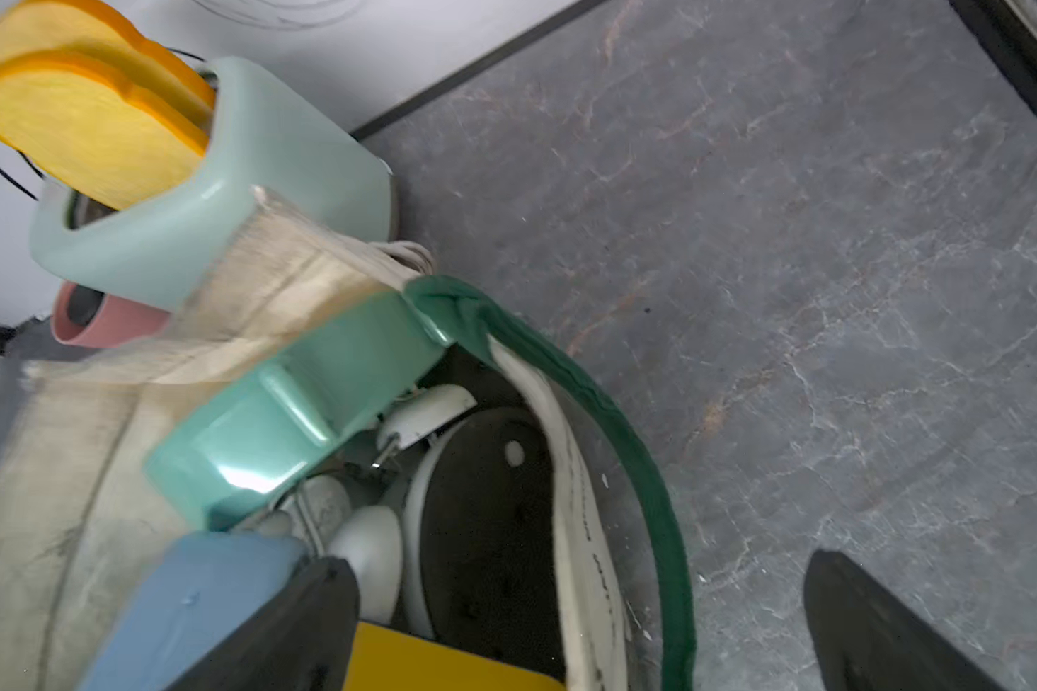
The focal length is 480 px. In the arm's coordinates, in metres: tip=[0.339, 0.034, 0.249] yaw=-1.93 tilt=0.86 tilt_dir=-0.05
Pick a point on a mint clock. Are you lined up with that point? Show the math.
Mint clock: pixel (283, 420)
Spot straight below the gripper: (704, 517)
Offset right in the picture ≈ -0.118 m
Offset up in the picture ≈ 0.035 m
Picture right, in the arm's axes = (cos(yaw), sin(yaw)) = (cos(-1.93), sin(-1.93)) = (-0.352, -0.936)
Picture up, in the arm's axes = (-sin(yaw), cos(yaw)) = (0.936, -0.352)
Move = offset right * picture right + offset up * picture up = -0.118 * (-0.352, -0.936) + 0.035 * (0.936, -0.352) = (0.074, 0.098) m
Goal = tip + move = (0.339, 0.034) + (0.074, 0.098) = (0.413, 0.132) m
Distance to move = sqrt(0.074^2 + 0.098^2) = 0.123 m
Lined up (within 0.02 m)? 0.123 >= 0.02, so no
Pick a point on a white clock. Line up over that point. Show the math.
White clock: pixel (371, 557)
Spot straight below the gripper: (704, 517)
Offset right in the picture ≈ -0.099 m
Offset up in the picture ≈ -0.007 m
Picture right, in the arm's axes = (cos(yaw), sin(yaw)) = (cos(-1.93), sin(-1.93)) = (-0.352, -0.936)
Picture up, in the arm's axes = (-sin(yaw), cos(yaw)) = (0.936, -0.352)
Move = offset right * picture right + offset up * picture up = -0.099 * (-0.352, -0.936) + (-0.007) * (0.936, -0.352) = (0.028, 0.095) m
Goal = tip + move = (0.339, 0.034) + (0.028, 0.095) = (0.367, 0.129) m
Distance to move = sqrt(0.028^2 + 0.095^2) = 0.099 m
Lined up to begin with (within 0.02 m)? 0.099 >= 0.02, so no
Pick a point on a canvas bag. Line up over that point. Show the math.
Canvas bag: pixel (62, 444)
Spot straight below the gripper: (704, 517)
Offset right in the picture ≈ -0.228 m
Offset up in the picture ≈ 0.029 m
Picture right, in the arm's axes = (cos(yaw), sin(yaw)) = (cos(-1.93), sin(-1.93)) = (-0.352, -0.936)
Picture up, in the arm's axes = (-sin(yaw), cos(yaw)) = (0.936, -0.352)
Move = offset right * picture right + offset up * picture up = -0.228 * (-0.352, -0.936) + 0.029 * (0.936, -0.352) = (0.107, 0.203) m
Goal = tip + move = (0.339, 0.034) + (0.107, 0.203) = (0.446, 0.237) m
Distance to move = sqrt(0.107^2 + 0.203^2) = 0.229 m
Lined up to begin with (within 0.02 m)? 0.229 >= 0.02, so no
